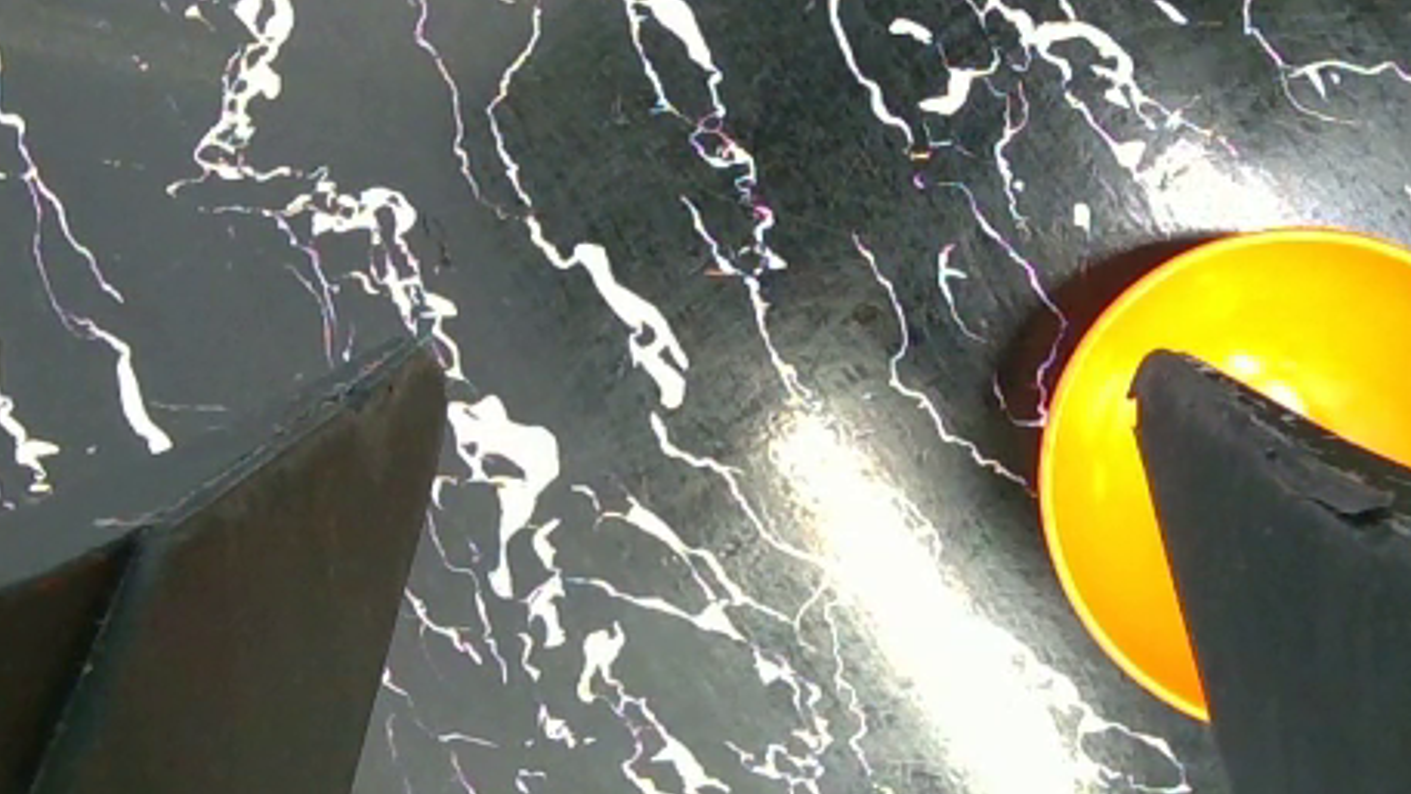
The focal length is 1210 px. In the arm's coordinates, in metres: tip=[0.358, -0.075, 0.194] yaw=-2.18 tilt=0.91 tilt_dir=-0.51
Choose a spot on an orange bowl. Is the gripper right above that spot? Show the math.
Orange bowl: pixel (1347, 329)
Spot straight below the gripper: (879, 316)
Offset right in the picture: about 0.113 m
Offset up in the picture: about 0.000 m
Picture right, in the arm's axes = (cos(yaw), sin(yaw)) = (cos(-2.18), sin(-2.18)) = (-0.572, -0.820)
Picture up, in the arm's axes = (-sin(yaw), cos(yaw)) = (0.820, -0.572)
Move = offset right * picture right + offset up * picture up = 0.113 * (-0.572, -0.820) + 0.000 * (0.820, -0.572) = (-0.065, -0.093) m
New position = tip + move = (0.358, -0.075) + (-0.065, -0.093) = (0.293, -0.168) m
Distance to move = sqrt((-0.065)^2 + (-0.093)^2) = 0.113 m
Lined up (within 0.02 m)? 0.113 >= 0.02, so no
